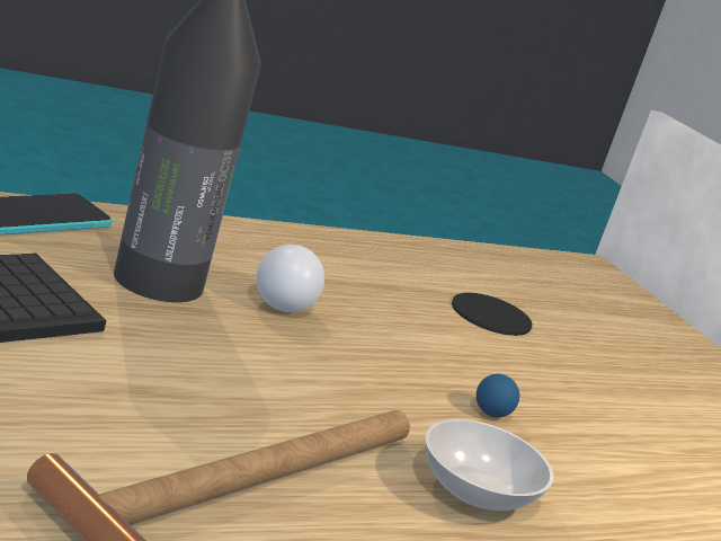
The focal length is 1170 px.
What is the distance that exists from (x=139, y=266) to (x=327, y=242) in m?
0.321

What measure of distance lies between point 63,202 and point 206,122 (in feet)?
0.882

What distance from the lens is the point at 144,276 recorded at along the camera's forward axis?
3.568ft

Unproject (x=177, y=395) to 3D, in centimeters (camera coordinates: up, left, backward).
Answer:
(-10.1, 14.8, -94.8)

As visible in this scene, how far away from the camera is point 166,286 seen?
1091 mm

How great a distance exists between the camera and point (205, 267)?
111.2 centimetres

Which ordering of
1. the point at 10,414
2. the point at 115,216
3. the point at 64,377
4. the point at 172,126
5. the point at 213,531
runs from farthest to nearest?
the point at 115,216, the point at 172,126, the point at 64,377, the point at 10,414, the point at 213,531

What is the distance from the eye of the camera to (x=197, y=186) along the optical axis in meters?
1.056

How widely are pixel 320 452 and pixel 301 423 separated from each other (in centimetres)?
7.5

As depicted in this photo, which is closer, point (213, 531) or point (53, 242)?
point (213, 531)

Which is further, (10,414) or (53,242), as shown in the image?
(53,242)

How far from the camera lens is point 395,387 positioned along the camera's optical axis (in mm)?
1070

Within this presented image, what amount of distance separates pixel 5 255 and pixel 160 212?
146mm

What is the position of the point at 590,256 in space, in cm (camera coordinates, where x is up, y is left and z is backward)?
(1.9, -31.4, -159.5)

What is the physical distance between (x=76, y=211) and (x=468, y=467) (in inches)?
20.07

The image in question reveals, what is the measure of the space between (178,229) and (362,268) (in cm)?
30.0

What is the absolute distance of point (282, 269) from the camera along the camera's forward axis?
1.114 m

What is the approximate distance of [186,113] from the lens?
1.028m

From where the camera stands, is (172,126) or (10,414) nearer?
(10,414)

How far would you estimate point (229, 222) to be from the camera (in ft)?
4.365

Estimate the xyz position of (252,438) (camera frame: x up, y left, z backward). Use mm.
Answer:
(-132, 85, -918)

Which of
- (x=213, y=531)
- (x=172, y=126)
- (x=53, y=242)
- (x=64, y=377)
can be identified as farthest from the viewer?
(x=53, y=242)

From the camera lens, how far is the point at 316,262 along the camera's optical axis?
1.131 meters
